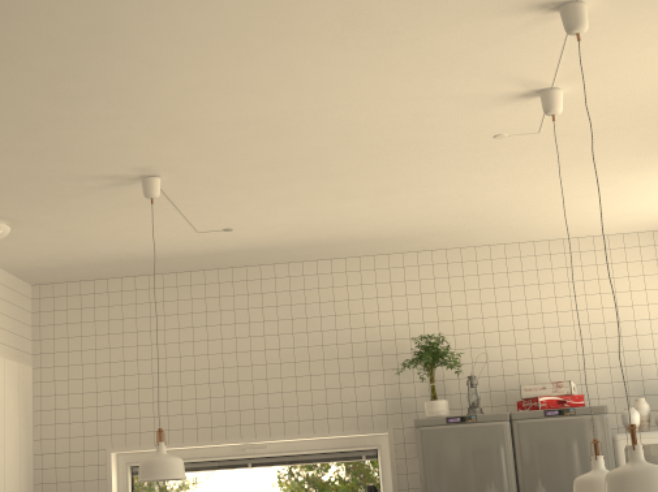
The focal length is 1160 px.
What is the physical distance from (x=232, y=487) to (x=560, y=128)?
3.59 meters

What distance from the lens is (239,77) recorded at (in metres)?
4.44

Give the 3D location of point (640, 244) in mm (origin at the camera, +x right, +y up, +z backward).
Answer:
(2031, 14, -7617)

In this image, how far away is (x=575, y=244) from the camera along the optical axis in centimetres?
765

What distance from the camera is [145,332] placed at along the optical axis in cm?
777

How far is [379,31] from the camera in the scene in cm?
411

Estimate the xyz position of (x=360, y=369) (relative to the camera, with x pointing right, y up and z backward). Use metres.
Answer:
(0.20, -0.81, -7.60)

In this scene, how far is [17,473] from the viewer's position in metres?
7.32

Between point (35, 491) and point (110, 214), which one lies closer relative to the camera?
point (110, 214)

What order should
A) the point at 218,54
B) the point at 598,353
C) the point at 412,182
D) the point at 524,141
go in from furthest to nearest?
the point at 598,353 > the point at 412,182 > the point at 524,141 > the point at 218,54

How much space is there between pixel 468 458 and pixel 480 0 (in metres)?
3.66

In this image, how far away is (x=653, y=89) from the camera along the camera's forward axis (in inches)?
194

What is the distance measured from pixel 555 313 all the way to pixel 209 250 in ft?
7.49

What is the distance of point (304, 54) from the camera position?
14.0 ft

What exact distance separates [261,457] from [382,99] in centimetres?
360

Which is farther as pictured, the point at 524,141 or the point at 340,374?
the point at 340,374

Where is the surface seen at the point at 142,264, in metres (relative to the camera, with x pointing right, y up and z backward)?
(-1.22, -0.12, -7.54)

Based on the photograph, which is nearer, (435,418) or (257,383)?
(435,418)

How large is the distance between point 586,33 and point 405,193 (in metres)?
2.13

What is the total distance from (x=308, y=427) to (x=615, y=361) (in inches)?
79.5

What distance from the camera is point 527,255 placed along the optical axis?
7663mm

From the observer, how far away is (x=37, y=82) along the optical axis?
4331mm

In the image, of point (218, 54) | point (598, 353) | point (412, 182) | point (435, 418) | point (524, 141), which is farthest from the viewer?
point (598, 353)
